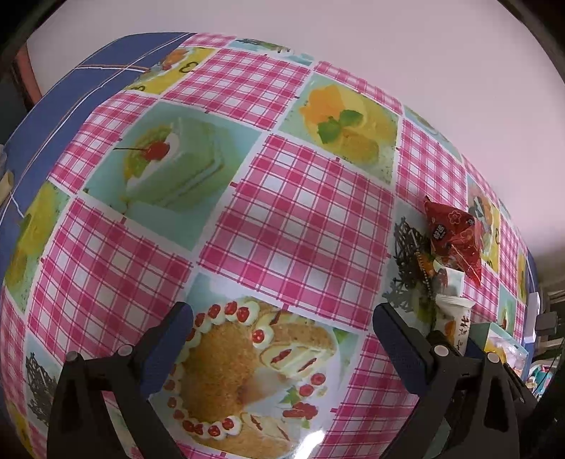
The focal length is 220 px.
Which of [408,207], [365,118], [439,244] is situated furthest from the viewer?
[365,118]

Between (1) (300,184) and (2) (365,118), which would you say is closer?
(1) (300,184)

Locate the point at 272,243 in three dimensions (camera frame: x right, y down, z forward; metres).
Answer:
(-0.007, 0.010, 0.149)

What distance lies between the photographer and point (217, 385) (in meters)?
0.11

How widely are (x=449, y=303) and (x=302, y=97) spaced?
0.25 metres

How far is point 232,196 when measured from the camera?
0.16 meters

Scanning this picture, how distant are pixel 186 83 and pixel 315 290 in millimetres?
247

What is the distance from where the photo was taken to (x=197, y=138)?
0.552 ft

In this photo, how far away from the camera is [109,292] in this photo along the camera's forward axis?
4.51 inches

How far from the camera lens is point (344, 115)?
21.0 cm

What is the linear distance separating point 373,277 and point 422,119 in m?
0.24

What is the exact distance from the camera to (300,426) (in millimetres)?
106

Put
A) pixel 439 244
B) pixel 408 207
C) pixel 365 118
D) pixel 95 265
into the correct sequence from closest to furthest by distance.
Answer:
1. pixel 95 265
2. pixel 439 244
3. pixel 408 207
4. pixel 365 118

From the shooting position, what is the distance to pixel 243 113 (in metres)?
0.18

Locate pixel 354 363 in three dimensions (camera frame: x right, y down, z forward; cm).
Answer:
(5.2, 9.6, 13.0)

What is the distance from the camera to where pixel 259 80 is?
203mm

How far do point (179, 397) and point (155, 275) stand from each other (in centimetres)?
8.5

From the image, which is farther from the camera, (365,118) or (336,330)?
(365,118)

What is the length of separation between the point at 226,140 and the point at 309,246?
113mm

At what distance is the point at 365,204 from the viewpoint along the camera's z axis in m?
0.18

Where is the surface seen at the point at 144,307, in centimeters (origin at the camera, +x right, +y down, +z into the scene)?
(-9.3, 5.1, 11.8)

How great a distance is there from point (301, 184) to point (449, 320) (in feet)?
0.57

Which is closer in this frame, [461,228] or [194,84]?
[461,228]
